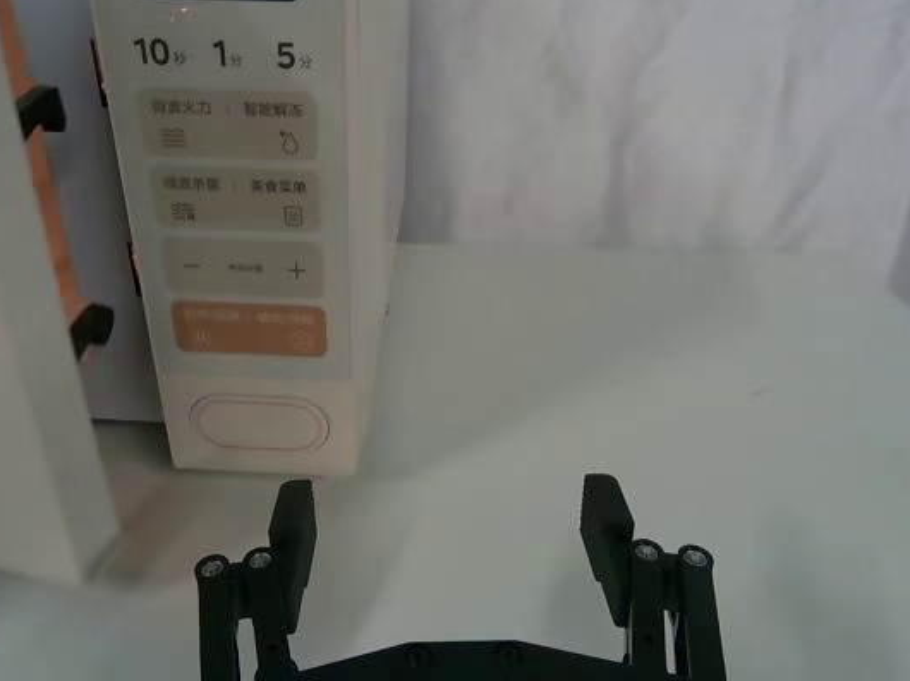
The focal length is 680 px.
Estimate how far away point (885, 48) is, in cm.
55.1
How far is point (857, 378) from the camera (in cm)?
39.5
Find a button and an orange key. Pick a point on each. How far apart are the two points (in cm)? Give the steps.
Button: pixel (258, 421), depth ≈ 28.0 cm
Orange key: pixel (249, 330), depth ≈ 25.9 cm
Difference across the image ≈ 3.9 cm
Depth difference = 28.0 - 25.9 = 2.1 cm
Straight-line distance = √(difference across the image² + depth difference²) = √(3.9² + 2.1²) = 4.4 cm
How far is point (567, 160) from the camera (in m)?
0.590
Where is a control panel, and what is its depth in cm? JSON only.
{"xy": [237, 150], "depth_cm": 22.6}
